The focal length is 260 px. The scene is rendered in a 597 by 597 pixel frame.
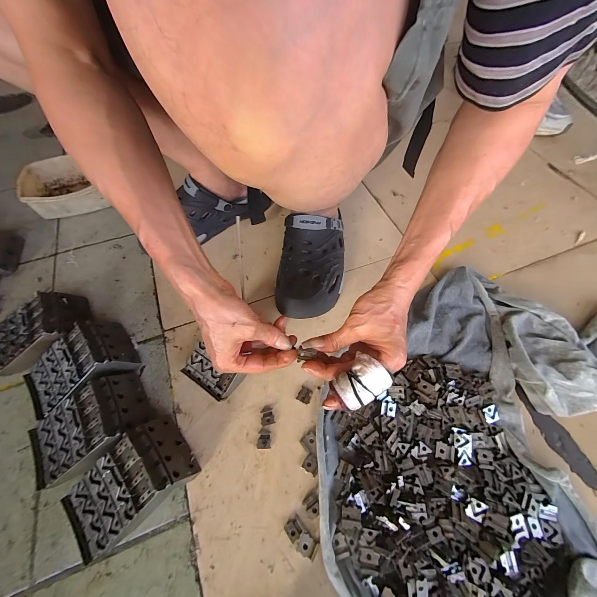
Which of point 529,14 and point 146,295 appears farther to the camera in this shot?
point 146,295

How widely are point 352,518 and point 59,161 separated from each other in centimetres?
87.9

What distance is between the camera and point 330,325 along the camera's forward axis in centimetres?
45.6

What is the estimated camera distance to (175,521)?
1.064 ft

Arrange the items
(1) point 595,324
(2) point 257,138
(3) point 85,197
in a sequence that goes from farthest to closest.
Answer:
(3) point 85,197 → (1) point 595,324 → (2) point 257,138

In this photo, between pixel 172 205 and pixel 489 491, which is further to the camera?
pixel 489 491

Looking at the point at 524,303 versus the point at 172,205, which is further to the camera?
the point at 524,303

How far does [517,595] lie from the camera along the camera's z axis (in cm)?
28.3

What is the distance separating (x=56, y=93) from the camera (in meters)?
0.24

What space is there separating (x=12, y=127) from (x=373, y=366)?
1178 millimetres

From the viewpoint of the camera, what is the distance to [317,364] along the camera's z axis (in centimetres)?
28.8

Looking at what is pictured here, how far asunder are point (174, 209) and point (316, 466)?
36.1 centimetres

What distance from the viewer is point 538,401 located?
37.9 centimetres

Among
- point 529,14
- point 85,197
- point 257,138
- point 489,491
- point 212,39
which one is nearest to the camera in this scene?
point 212,39

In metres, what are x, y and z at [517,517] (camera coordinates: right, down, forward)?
(0.266, 0.266, 0.319)

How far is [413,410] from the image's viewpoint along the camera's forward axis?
1.243 ft

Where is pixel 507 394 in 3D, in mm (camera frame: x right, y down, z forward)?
(309, 142, 389)

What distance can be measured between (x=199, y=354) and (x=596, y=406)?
0.56m

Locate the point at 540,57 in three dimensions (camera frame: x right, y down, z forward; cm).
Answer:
(16.9, -16.8, 18.3)

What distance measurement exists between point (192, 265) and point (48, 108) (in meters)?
0.19

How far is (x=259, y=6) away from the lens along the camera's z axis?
0.262 feet

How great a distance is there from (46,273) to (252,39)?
623mm

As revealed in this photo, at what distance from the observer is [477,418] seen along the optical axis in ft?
1.19
